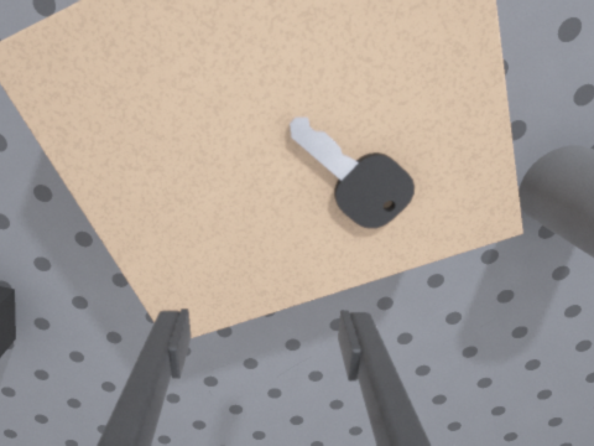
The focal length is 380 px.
(1) from the fingertips, is the key seen at (359, 177) under 0.1 m away
[a] No
[b] Yes
Solution: b
(2) For alignment with the box seen at (225, 154), is a left correction of the hand required?
[a] Yes
[b] No
Solution: a
(3) In this picture, the point at (121, 50) is left of the gripper or right?
[a] left
[b] right
Solution: a
(4) Should the arm shift up or down, in the image from its camera, to be aimed at the box seen at (225, 154)?
[a] down
[b] up
Solution: b
(5) in the cam frame, jaws up or down toward the point at (121, 50)
[a] down
[b] up
Solution: b
(6) How much reach is still needed along the approach axis to get level with the box seen at (225, 154)?
[a] 0.03 m
[b] 0.05 m
Solution: a
